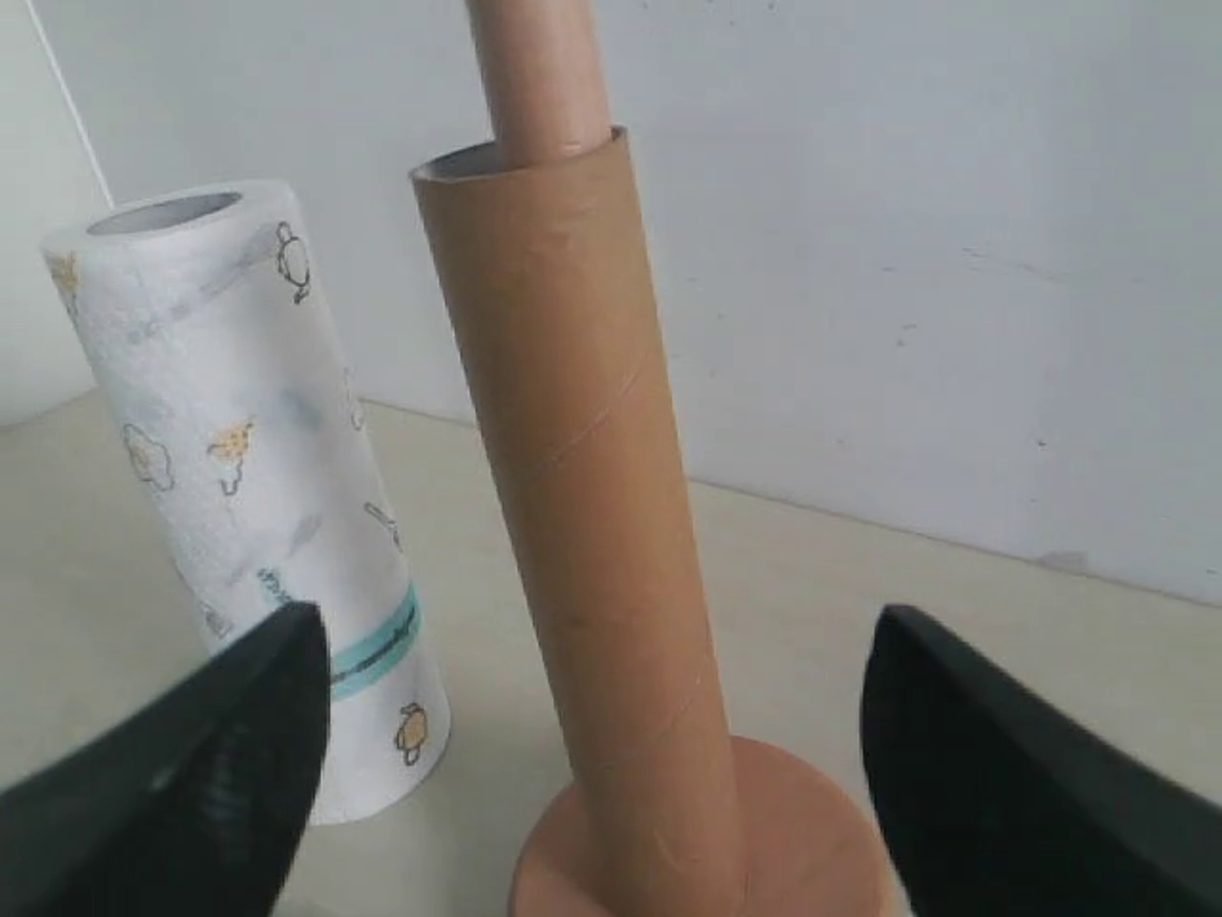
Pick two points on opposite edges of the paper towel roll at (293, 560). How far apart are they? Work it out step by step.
True size: about 25.3 cm
Edge pixels: (160, 200), (384, 805)
Size in pixels = sqrt((384 - 160)^2 + (805 - 200)^2) = 645 px
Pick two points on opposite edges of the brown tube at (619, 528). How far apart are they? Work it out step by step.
True size: about 4.6 cm
Edge pixels: (514, 548), (688, 516)
Size in pixels = sqrt((688 - 514)^2 + (548 - 516)^2) = 177 px
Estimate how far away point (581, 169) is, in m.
0.191
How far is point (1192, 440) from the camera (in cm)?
39.4
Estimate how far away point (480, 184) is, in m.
0.189
